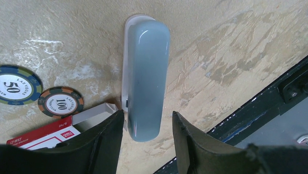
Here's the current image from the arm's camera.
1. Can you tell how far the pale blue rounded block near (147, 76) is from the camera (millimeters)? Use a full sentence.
The distance between the lens and the pale blue rounded block near (147, 76) is 118 millimeters.
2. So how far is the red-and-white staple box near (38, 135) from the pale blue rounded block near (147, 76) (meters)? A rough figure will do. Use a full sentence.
The straight-line distance between the red-and-white staple box near (38, 135) and the pale blue rounded block near (147, 76) is 0.13 meters.
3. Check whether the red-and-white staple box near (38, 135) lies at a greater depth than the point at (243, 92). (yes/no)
No
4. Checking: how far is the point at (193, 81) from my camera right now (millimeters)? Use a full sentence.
The distance from the camera to the point at (193, 81) is 201 millimeters.
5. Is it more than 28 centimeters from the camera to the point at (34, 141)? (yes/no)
No
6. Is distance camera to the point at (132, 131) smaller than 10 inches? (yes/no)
Yes
